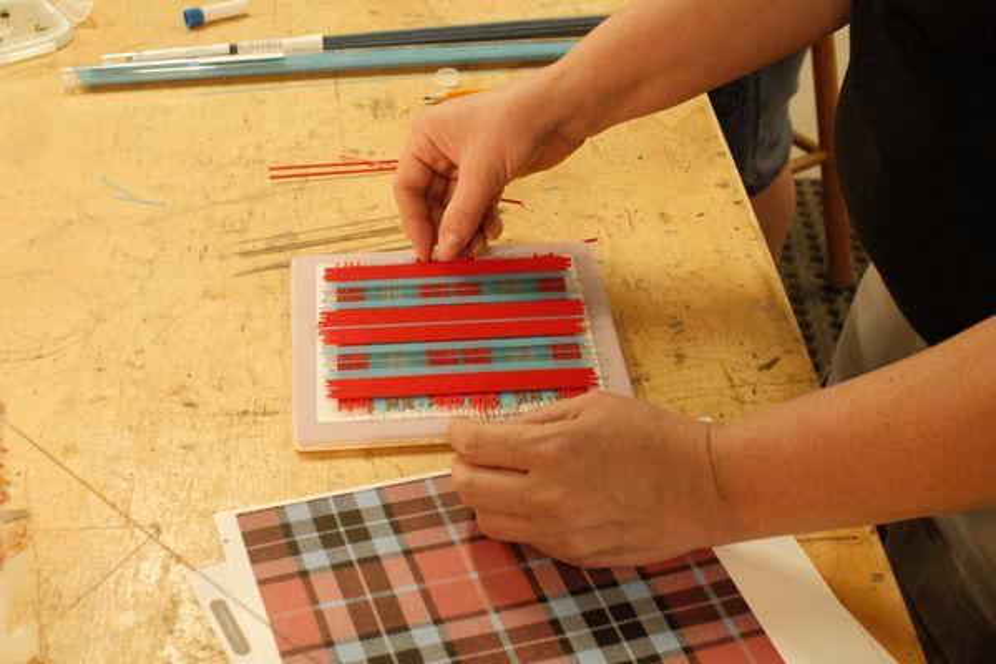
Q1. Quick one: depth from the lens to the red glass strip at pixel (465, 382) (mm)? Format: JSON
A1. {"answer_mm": 971}

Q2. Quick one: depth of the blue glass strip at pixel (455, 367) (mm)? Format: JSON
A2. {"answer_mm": 981}

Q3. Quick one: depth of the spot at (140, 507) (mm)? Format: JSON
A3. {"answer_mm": 906}

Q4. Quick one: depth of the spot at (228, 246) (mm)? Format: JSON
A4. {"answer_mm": 1054}

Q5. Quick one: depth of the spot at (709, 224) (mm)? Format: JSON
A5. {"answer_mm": 1086}

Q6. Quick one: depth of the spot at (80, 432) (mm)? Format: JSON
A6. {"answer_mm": 938}

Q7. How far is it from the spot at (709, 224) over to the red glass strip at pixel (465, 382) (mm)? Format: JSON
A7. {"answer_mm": 209}

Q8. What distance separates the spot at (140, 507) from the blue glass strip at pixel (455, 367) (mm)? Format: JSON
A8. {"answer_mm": 189}

